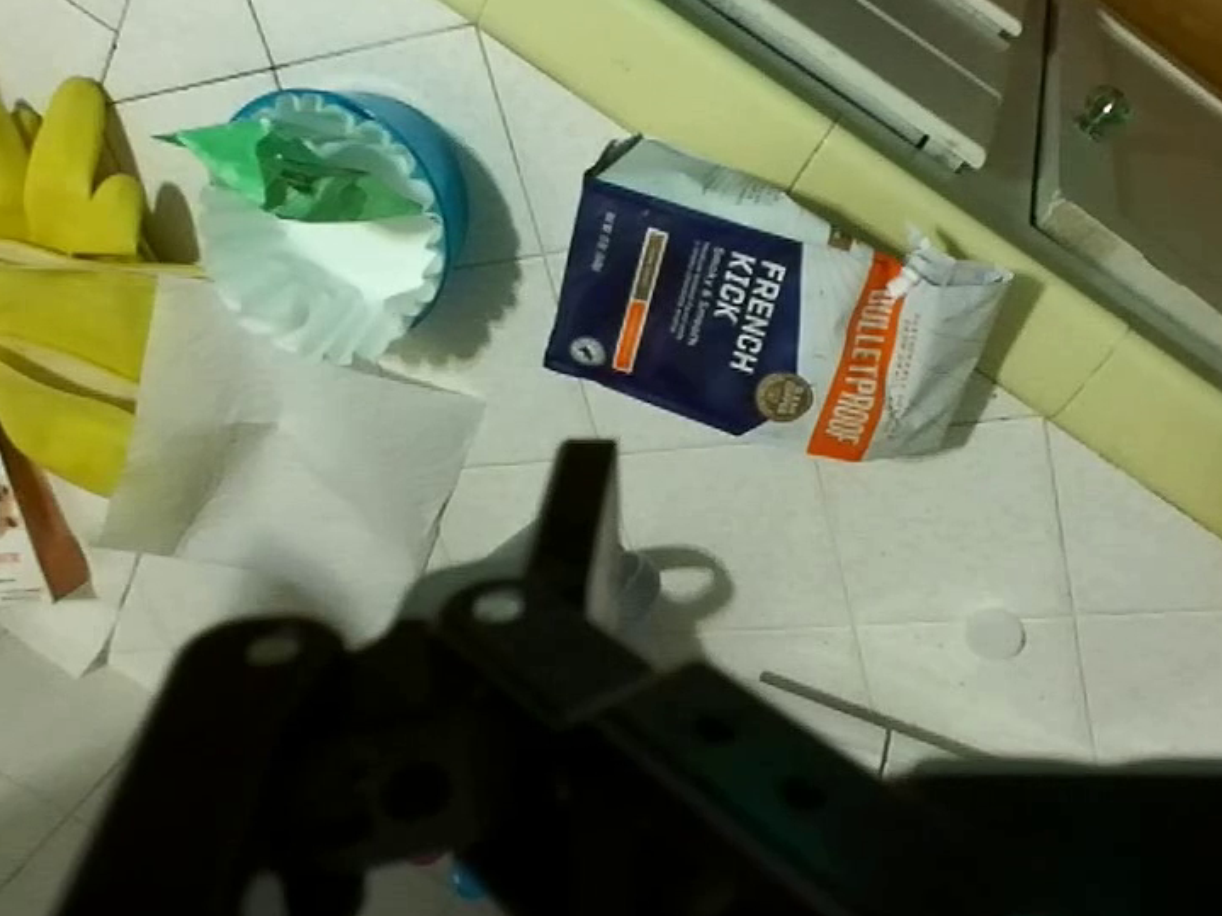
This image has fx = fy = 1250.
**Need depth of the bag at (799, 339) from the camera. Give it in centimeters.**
Around 50.1cm.

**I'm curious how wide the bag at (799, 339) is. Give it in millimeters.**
Around 100mm.

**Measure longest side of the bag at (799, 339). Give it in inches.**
Around 6.8in.

